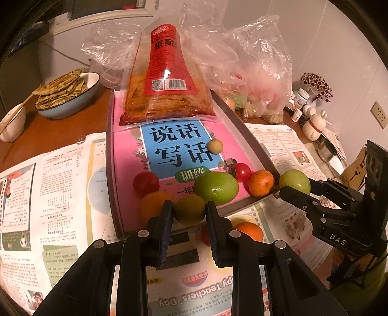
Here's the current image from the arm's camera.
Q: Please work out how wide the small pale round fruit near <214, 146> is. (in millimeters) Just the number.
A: 25
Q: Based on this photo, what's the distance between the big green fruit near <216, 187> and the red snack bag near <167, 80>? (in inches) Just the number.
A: 7.4
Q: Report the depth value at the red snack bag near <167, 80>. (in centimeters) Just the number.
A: 21.8
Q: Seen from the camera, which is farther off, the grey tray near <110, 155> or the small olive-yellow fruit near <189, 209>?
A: grey tray
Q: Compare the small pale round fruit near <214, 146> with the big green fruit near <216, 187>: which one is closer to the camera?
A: big green fruit
